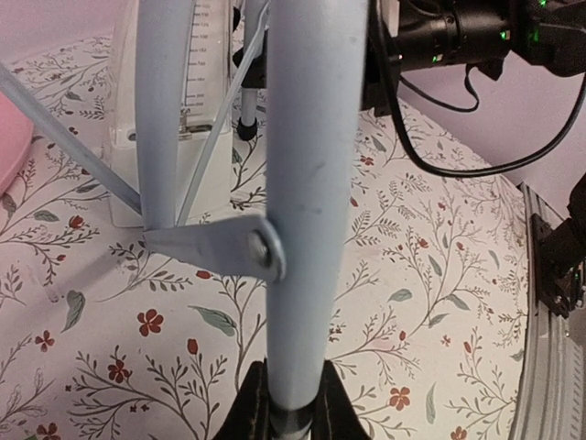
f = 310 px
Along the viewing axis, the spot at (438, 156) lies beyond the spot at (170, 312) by 0.246 metres.
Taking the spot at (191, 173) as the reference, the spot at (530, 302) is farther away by 0.081 metres.
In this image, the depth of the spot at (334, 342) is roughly 0.194 metres.
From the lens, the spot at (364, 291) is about 0.228 metres away.
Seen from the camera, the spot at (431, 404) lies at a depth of 0.179 metres.
